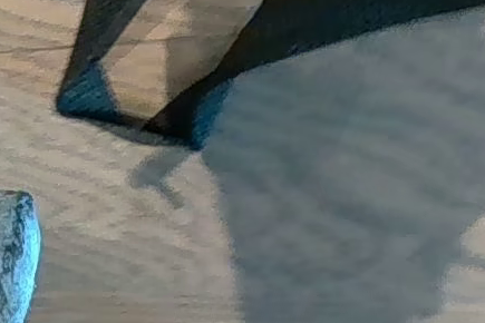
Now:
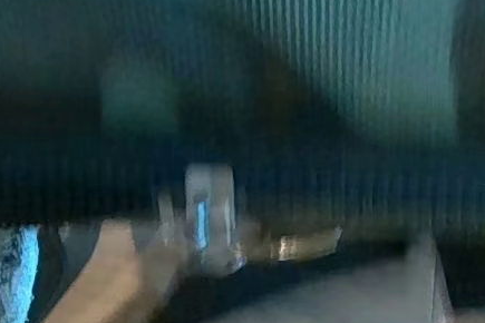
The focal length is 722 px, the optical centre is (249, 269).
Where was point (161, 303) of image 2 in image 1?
[238, 24]
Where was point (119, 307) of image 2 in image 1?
[192, 36]
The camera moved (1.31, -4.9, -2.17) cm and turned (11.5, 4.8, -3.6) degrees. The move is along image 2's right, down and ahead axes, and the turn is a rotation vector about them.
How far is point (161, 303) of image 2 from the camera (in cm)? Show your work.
Match in image 1: (238, 24)
Lens distortion: small
Corrected for the turn = (238, 24) rotated by (-11.5, -4.8, 3.6) degrees = (189, 175)
Shift in y = 175 - 303 = -128 px
Pixels from centre = 175 - 269 = -94 px
Depth = (focal length * move down - pixels from centre * move ahead) / shift = (722 * (-4.9) - (-94) * (-2.17)) / (-128) = (-3537.8 - 203.98) / (-128) = -3741.78 / (-128) = 29.2 cm
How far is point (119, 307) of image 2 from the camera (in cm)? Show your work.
Match in image 1: (192, 36)
Lens distortion: small
Corrected for the turn = (192, 36) rotated by (-11.5, -4.8, 3.6) degrees = (144, 182)
Shift in y = 182 - 307 = -125 px
Pixels from centre = 182 - 269 = -87 px
Depth = (focal length * move down - pixels from centre * move ahead) / shift = (722 * (-4.9) - (-87) * (-2.17)) / (-125) = (-3537.8 - 188.79) / (-125) = -3726.59 / (-125) = 29.8 cm
